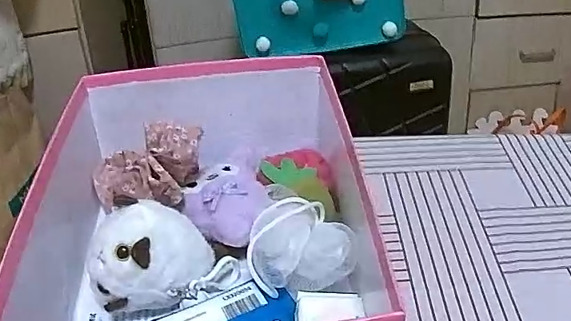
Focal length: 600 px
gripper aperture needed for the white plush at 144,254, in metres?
0.082 metres
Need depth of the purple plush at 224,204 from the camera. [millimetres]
435 millimetres
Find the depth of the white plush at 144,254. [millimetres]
369 millimetres
